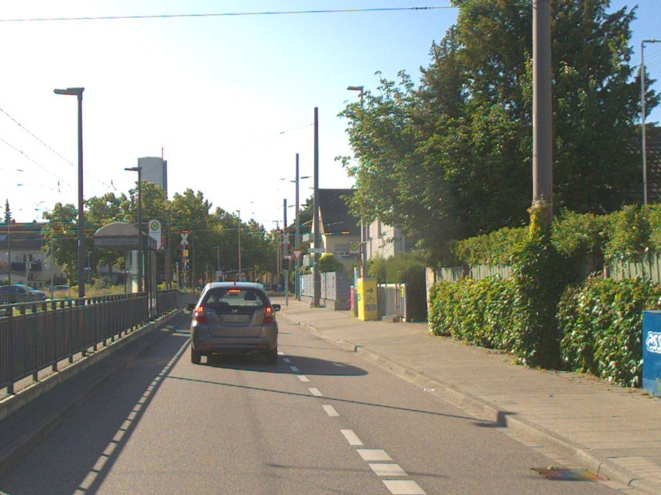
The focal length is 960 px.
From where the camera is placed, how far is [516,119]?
26.0 metres

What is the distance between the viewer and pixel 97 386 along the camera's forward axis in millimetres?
12756

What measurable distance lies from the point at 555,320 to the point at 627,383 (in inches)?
99.9

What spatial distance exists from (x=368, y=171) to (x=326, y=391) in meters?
13.2

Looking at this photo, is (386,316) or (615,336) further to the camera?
(386,316)

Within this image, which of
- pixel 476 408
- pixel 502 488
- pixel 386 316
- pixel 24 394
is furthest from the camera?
pixel 386 316

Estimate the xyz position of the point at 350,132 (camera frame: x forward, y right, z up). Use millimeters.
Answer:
(25486, 512, 2901)

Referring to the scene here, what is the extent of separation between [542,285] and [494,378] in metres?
2.13

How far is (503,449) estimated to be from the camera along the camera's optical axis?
9.02 metres

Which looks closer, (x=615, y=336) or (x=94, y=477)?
(x=94, y=477)

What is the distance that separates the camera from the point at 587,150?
24.3 metres

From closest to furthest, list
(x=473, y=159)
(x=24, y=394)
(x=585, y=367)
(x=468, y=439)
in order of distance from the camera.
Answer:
(x=468, y=439) → (x=24, y=394) → (x=585, y=367) → (x=473, y=159)

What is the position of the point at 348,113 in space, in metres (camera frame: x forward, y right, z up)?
(28.04, 0.51, 3.69)

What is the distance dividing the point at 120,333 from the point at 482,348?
792 cm

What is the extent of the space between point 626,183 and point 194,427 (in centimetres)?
1870

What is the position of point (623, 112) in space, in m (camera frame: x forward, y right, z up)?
(22.95, 6.74, 2.98)

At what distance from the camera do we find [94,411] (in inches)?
435

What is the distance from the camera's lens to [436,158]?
23817 millimetres

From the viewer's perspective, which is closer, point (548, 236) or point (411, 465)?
point (411, 465)

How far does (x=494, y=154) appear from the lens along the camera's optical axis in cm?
2359

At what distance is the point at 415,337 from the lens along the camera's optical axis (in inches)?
947

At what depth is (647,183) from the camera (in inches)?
1014

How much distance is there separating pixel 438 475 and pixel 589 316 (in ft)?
24.3
